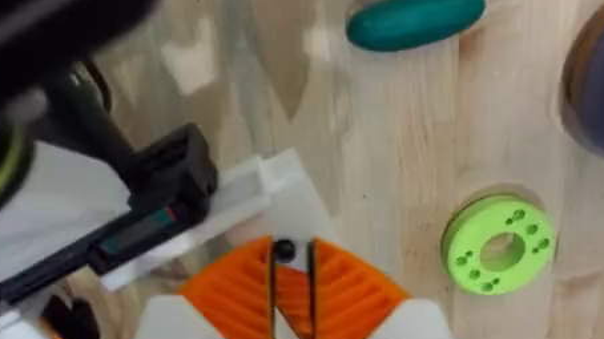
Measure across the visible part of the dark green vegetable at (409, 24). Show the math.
Physical size ≈ 8.0 cm
Endpoints: (346, 24), (472, 24)
Size in the image = 472 − 346 = 126 px
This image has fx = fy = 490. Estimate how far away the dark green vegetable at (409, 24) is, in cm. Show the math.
Distance from the camera = focal length × physical size ÷ size in the image = 490 × 8.0 ÷ 126 = 31.1 cm
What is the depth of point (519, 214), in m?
0.39
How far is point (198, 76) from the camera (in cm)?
33.8
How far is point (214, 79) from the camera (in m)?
0.34
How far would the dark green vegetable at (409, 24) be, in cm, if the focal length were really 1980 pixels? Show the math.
Distance from the camera = focal length × physical size ÷ size in the image = 1980 × 8.0 ÷ 126 = 125.7 cm
